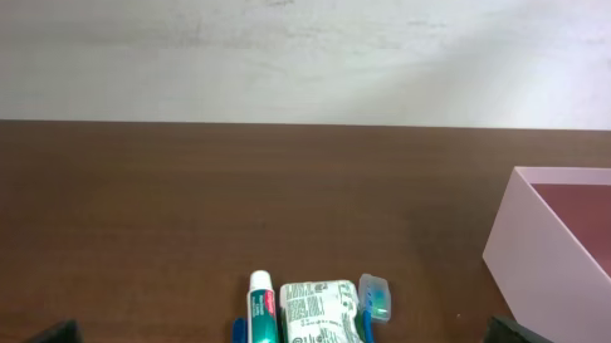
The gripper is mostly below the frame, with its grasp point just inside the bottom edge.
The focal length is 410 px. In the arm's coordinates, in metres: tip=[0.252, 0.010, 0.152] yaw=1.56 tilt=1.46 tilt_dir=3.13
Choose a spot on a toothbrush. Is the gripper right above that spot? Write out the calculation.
Toothbrush: pixel (374, 287)
Going straight down, the gripper lands: below the image
Error right in the image ≈ 0.070 m
Error up in the image ≈ 0.170 m
Image right, in the arm's axes = (cos(yaw), sin(yaw)) = (cos(1.56), sin(1.56)) = (0.011, 1.000)
Image up, in the arm's axes = (-sin(yaw), cos(yaw)) = (-1.000, 0.011)
Move = error right × image right + error up × image up = 0.070 × (0.011, 1.000) + 0.170 × (-1.000, 0.011) = (-0.169, 0.072) m
Goal = tip + move = (0.252, 0.010) + (-0.169, 0.072) = (0.083, 0.082) m
Length of the move = √((-0.169)² + 0.072²) = 0.184 m
Lined up (within 0.02 m)? 0.184 ≥ 0.02, so no
